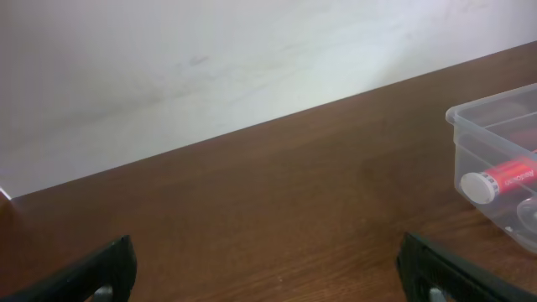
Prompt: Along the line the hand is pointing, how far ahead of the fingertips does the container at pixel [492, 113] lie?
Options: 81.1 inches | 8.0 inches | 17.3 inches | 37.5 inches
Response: 8.0 inches

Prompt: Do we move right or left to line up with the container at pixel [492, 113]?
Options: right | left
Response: right

